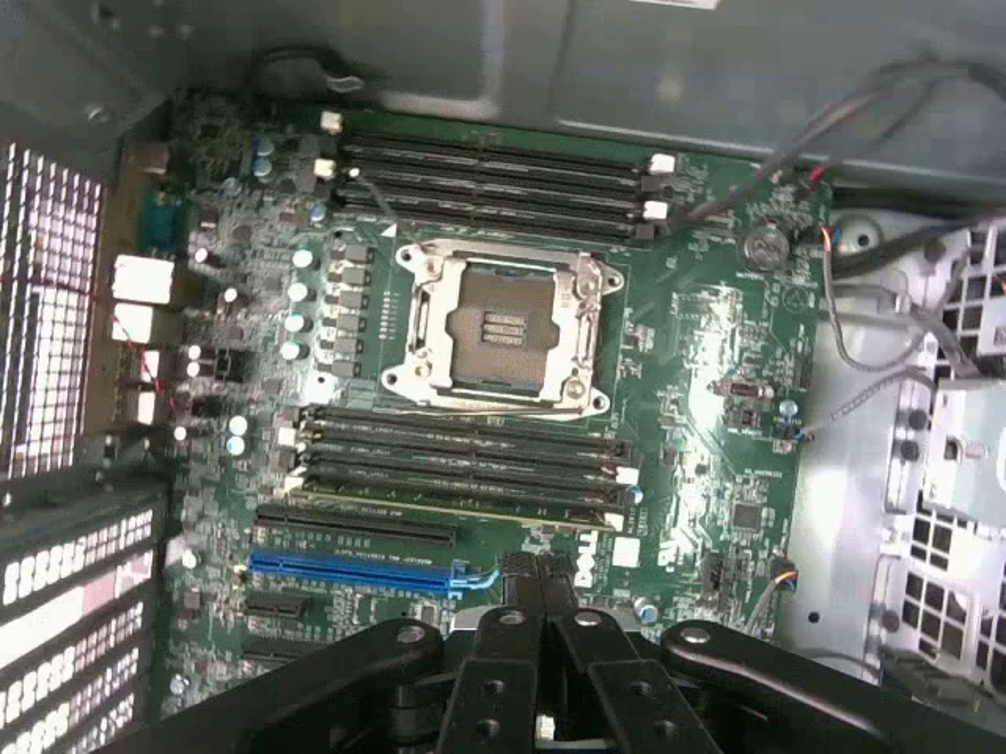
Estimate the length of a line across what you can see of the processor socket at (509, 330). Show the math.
Actual size ≈ 8.3 cm
Opposite edges: (411, 319), (597, 341)
Size in pixels = sqrt((597 - 411)^2 + (341 - 319)^2) = 187 px
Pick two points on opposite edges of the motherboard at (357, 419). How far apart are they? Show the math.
Actual size ≈ 30.2 cm
Opposite edges: (121, 398), (797, 459)
Size in pixels = sqrt((797 - 121)^2 + (459 - 398)^2) = 679 px
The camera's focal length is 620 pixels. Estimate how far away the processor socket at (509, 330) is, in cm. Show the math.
Distance = focal length * actual size / size in pixels = 620 * 8.3 / 187 = 27.5 cm
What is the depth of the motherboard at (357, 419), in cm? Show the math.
Distance = focal length * actual size / size in pixels = 620 * 30.2 / 679 = 27.6 cm
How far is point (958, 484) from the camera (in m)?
0.257
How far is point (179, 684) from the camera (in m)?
0.282
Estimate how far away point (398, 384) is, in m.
0.279
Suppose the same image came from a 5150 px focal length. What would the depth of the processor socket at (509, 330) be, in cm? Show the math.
Distance = focal length * actual size / size in pixels = 5150 * 8.3 / 187 = 228.6 cm
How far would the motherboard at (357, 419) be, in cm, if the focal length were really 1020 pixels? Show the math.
Distance = focal length * actual size / size in pixels = 1020 * 30.2 / 679 = 45.4 cm
